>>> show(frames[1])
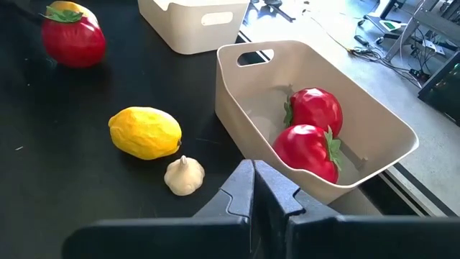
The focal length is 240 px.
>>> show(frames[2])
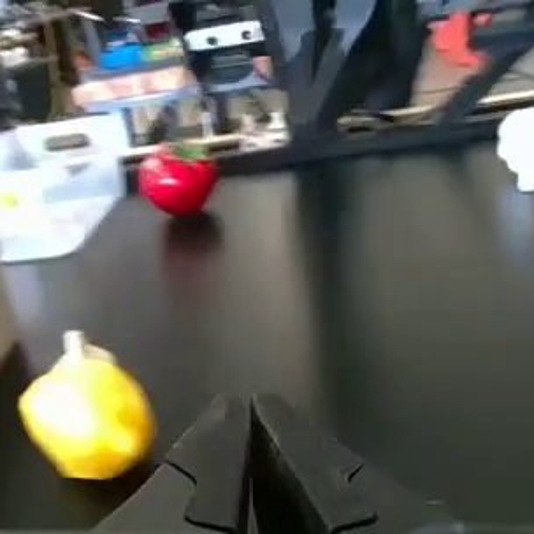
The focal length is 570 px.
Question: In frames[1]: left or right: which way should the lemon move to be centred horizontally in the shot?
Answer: Right

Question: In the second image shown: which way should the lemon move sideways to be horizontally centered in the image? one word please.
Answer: Right

